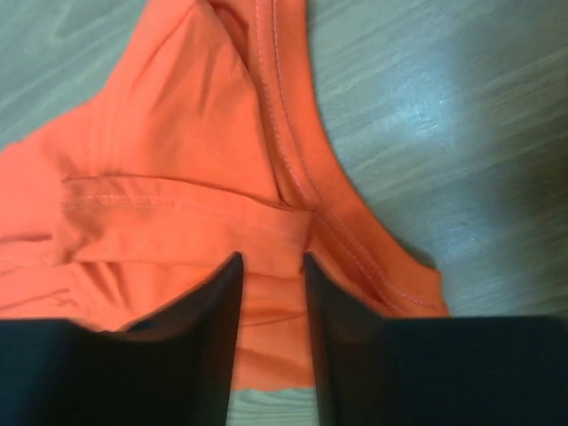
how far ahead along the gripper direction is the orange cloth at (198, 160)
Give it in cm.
8.1
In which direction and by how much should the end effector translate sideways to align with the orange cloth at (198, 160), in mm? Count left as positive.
47
